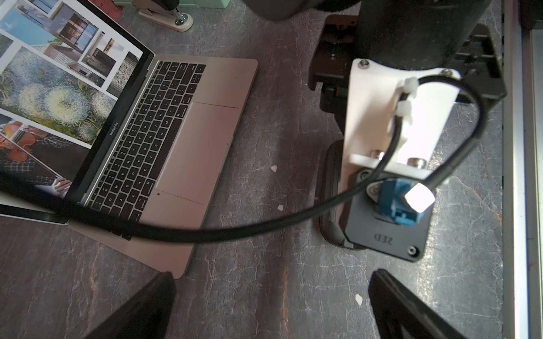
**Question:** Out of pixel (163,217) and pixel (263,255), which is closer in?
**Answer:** pixel (263,255)

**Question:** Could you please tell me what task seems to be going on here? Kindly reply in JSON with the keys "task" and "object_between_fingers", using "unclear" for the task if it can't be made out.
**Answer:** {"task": "unclear", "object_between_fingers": false}

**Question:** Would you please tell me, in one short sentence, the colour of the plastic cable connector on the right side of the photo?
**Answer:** The connector is blue.

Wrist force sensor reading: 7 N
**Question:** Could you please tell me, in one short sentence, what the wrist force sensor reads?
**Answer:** The wrist force sensor reads 7 N.

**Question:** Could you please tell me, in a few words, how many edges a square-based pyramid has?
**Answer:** Eight edges.

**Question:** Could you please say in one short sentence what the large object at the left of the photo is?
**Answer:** It is an open laptop.

